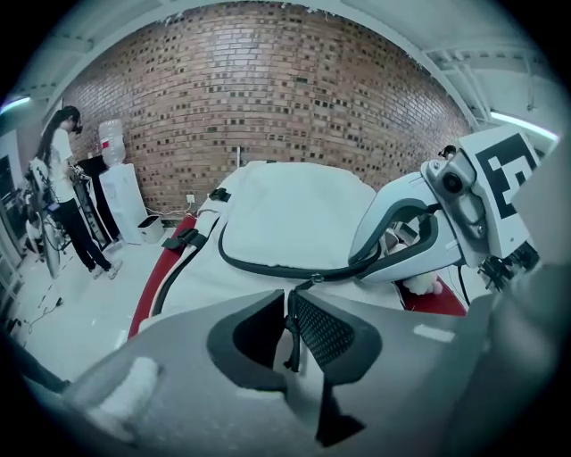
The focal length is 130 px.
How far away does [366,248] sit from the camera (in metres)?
0.12

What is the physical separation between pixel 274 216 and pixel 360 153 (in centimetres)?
150.6

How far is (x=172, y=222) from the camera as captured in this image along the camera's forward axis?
1.34 metres

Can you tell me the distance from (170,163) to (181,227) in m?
1.34

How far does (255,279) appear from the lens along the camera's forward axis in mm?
154

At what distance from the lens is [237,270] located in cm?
16.8

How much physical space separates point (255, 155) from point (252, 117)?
1.126ft

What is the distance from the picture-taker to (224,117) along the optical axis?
91.7 centimetres

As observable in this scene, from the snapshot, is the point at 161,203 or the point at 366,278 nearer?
the point at 366,278

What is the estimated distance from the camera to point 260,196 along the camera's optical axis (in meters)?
0.24

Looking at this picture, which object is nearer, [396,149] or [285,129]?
[285,129]

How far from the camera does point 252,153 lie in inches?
44.98

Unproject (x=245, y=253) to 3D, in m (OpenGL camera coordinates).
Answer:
(-0.056, -0.039, -0.175)

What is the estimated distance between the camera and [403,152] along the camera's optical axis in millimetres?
1235

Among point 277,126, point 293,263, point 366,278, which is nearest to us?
point 366,278

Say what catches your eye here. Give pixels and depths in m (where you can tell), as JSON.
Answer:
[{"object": "black zipper track", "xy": [268, 270], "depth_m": 0.153}, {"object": "black zipper pull cord", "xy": [290, 335]}]

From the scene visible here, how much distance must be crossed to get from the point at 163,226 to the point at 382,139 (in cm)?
276.2

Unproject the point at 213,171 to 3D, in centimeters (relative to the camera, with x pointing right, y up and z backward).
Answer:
(-71.8, 51.8, -117.4)
